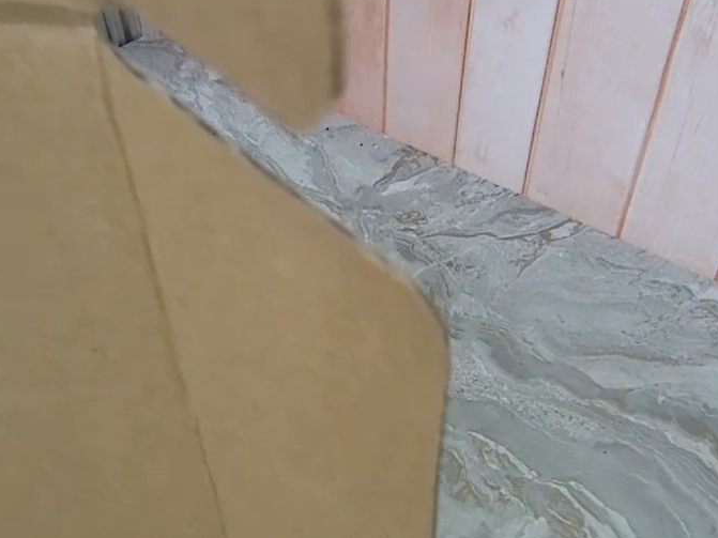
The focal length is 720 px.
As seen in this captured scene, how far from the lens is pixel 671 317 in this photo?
1.459 ft

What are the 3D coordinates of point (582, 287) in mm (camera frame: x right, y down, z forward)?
(144, 12, 466)

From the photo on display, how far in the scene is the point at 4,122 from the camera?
9.1 cm

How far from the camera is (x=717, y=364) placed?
16.44 inches

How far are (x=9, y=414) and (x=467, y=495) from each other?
0.276m

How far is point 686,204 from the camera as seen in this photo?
0.466 meters

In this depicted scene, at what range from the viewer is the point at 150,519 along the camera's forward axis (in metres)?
0.136

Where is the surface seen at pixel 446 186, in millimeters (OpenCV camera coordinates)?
(65, -57, 551)

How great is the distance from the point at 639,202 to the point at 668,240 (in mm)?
30

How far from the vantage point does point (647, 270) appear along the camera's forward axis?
0.476 metres

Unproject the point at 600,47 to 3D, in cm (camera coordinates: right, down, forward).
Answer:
(15.0, -12.8, 46.0)

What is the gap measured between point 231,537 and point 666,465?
306 millimetres

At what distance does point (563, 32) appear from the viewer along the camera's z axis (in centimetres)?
47.2

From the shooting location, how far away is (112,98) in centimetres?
8.5

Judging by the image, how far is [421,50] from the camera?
556 mm
